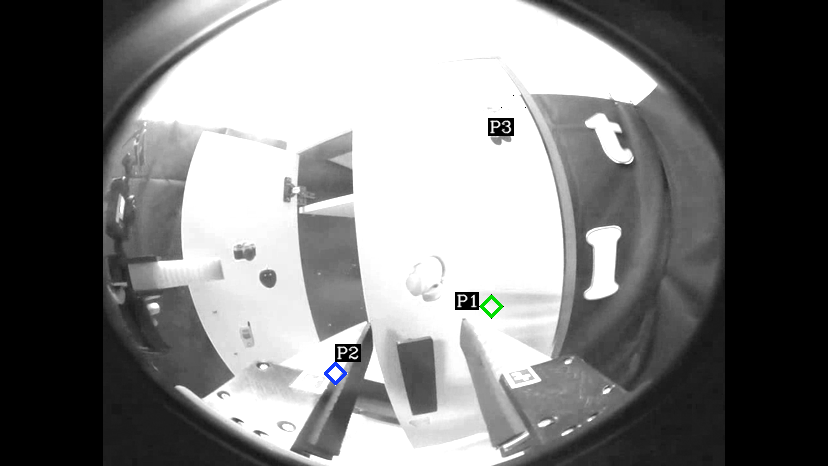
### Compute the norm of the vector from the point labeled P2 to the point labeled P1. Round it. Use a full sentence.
A string stretched from the point labeled P2 to the point labeled P1 would measure 0.17 meters.

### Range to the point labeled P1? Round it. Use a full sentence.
From the viewpoint of this photo, the point labeled P1 is 0.20 meters away.

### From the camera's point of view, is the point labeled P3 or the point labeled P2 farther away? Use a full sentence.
When the point labeled P2 and the point labeled P3 are compared by camera distance, the farther is the point labeled P3.

